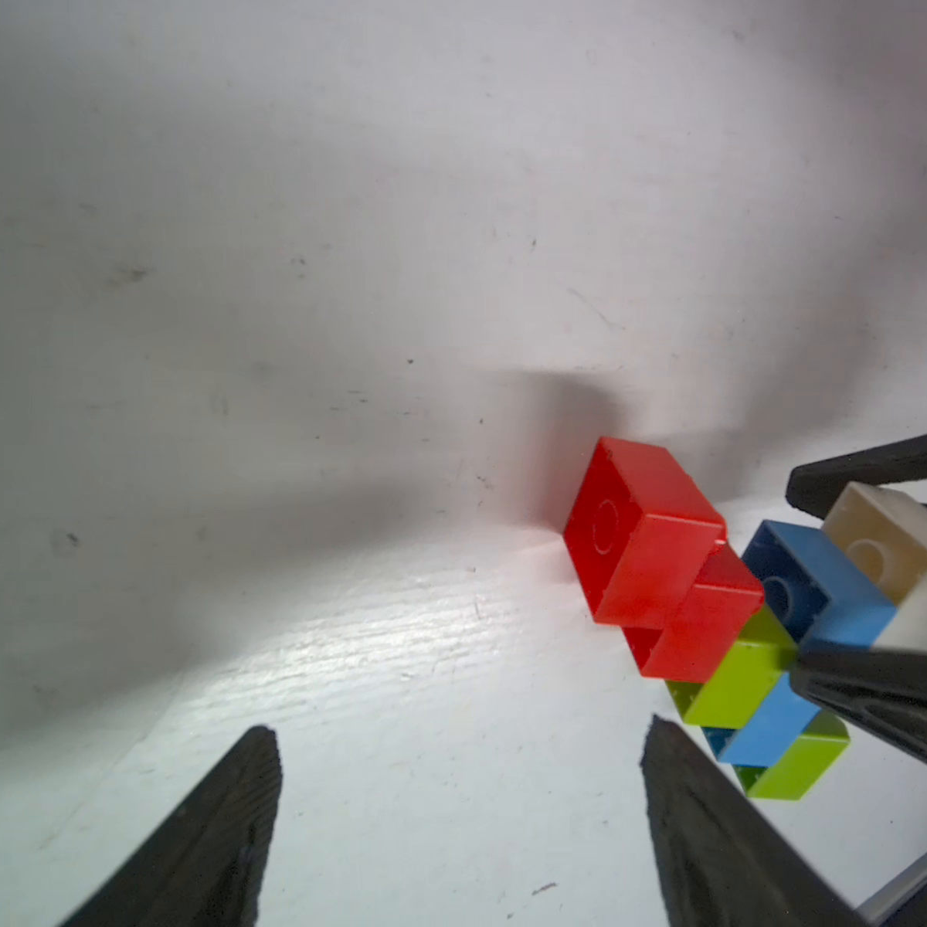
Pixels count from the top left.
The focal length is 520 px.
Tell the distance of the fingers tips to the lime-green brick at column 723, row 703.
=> 7.3 cm
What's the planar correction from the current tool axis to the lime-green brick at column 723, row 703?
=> right: 6.4 cm; down: 2.2 cm
